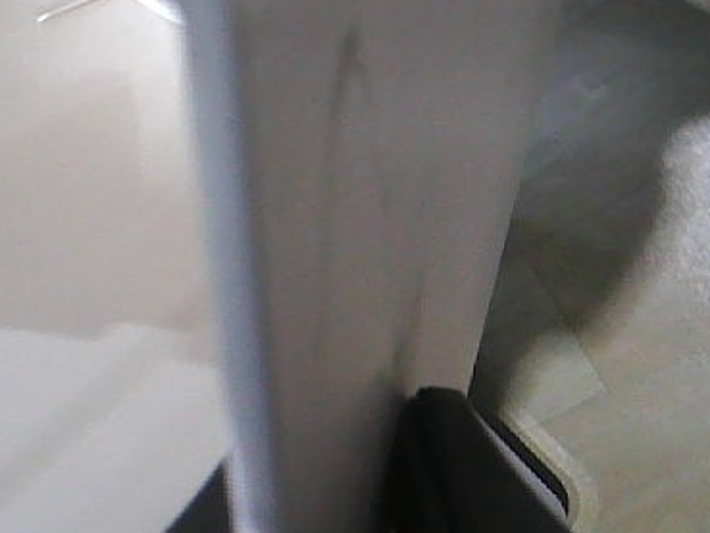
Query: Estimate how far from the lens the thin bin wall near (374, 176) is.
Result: 10.6 cm
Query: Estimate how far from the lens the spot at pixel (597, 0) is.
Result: 62.8 cm
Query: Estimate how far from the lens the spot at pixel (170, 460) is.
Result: 26.2 cm
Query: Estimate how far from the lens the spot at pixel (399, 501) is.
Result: 11.4 cm
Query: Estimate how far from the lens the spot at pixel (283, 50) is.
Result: 7.0 cm
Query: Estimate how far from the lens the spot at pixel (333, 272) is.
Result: 9.2 cm
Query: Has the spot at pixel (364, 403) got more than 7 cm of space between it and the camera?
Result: yes
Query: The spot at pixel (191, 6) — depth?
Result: 6.1 cm
